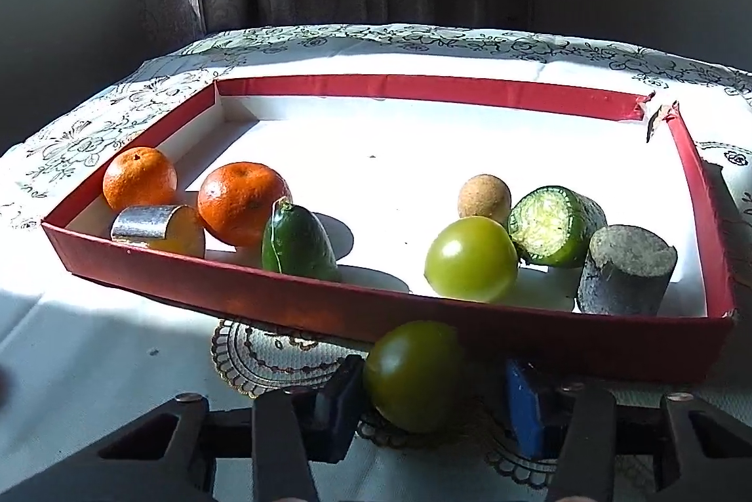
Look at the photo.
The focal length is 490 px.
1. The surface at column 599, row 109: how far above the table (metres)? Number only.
0.026
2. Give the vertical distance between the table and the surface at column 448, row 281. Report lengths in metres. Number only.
0.021
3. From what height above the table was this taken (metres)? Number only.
0.142
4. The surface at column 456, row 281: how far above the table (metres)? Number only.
0.022
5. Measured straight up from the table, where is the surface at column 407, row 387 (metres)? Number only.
0.038
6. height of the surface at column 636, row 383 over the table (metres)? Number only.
0.000
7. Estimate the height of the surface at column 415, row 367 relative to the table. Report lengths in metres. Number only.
0.041
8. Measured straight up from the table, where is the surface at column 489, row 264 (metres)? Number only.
0.026
